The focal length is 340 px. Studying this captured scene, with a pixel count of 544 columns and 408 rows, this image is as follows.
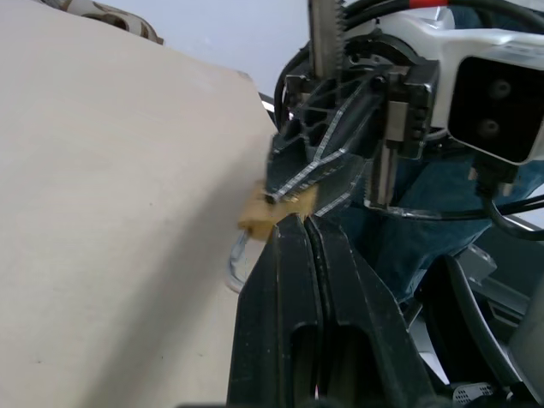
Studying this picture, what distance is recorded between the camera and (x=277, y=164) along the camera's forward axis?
4.26 inches

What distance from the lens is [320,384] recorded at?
0.063 meters

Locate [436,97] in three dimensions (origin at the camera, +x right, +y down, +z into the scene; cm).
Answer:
(7.5, -4.9, 15.3)

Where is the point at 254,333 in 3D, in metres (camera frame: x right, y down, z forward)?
(-0.003, 0.023, 0.060)

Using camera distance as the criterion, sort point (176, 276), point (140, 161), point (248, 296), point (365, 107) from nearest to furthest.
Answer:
point (248, 296), point (365, 107), point (176, 276), point (140, 161)

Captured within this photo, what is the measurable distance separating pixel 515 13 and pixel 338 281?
15.6 centimetres

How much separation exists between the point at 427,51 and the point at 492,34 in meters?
0.024

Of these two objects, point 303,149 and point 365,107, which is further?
point 365,107

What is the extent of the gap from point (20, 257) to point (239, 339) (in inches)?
6.81

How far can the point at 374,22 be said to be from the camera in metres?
0.155

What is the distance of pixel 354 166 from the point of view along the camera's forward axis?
0.429ft

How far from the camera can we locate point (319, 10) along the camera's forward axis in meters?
0.131

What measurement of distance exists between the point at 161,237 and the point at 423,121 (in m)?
0.176

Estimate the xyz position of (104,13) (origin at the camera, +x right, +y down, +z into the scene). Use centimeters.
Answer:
(-45.6, -51.9, 90.4)

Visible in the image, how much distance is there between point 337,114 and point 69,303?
0.518 feet

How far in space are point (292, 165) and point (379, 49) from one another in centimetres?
8.0

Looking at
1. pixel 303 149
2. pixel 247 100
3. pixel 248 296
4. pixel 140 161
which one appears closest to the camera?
pixel 248 296

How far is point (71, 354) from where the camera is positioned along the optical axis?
15.1cm

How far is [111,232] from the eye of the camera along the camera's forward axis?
21.6cm

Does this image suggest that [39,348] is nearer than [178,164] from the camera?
Yes

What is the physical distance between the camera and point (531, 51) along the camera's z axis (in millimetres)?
127

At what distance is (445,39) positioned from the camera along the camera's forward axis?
14.1cm
